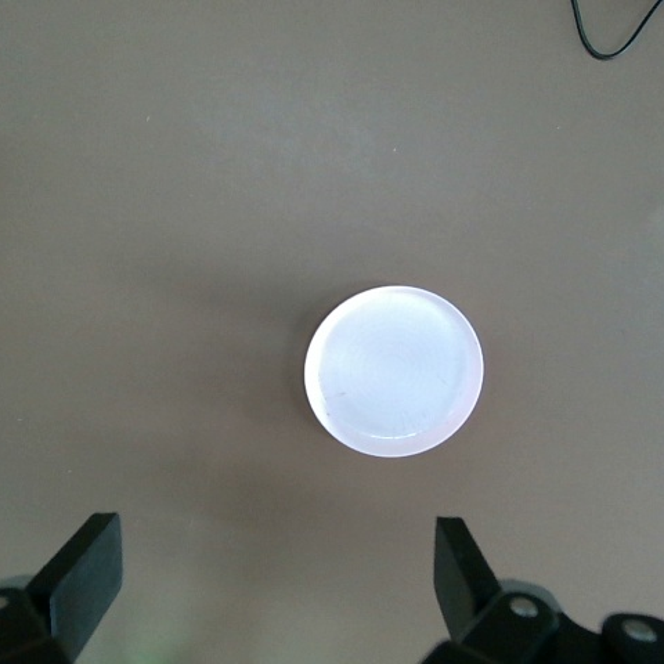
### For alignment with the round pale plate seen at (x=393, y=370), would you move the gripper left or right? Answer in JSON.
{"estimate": "right"}

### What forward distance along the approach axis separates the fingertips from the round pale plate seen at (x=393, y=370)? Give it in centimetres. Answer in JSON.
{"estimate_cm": 40.2}

